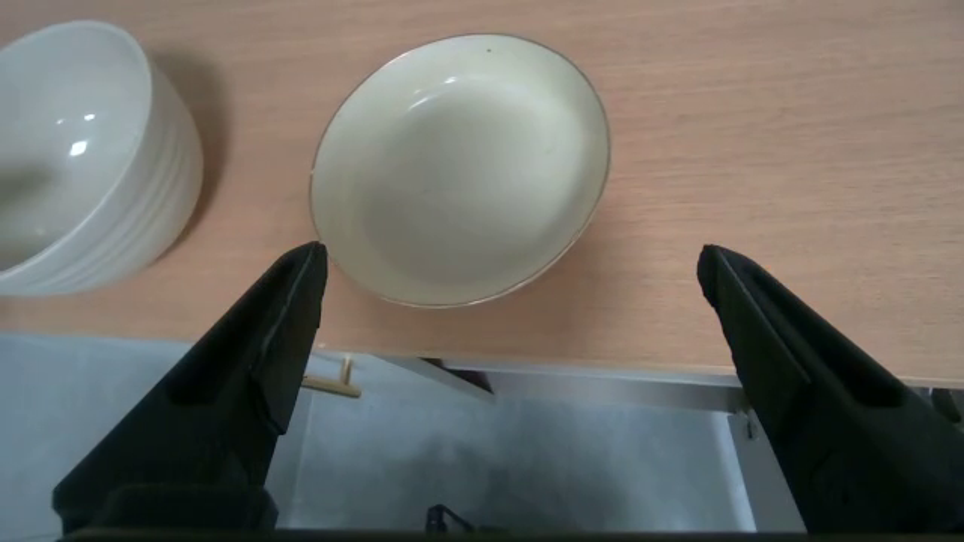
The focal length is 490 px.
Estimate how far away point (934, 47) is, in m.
0.20
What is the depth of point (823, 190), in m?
0.20
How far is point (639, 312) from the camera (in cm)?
20.0
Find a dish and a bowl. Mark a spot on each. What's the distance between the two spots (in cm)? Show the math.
Dish: at (460, 166), depth: about 25.3 cm
Bowl: at (83, 152), depth: about 31.3 cm
Gap across the image: about 24.5 cm
Depth gap = 31.3 - 25.3 = 6.0 cm
Total distance = sqrt(gap across the image^2 + depth gap^2) = sqrt(24.5^2 + 6.0^2) = 25.2 cm
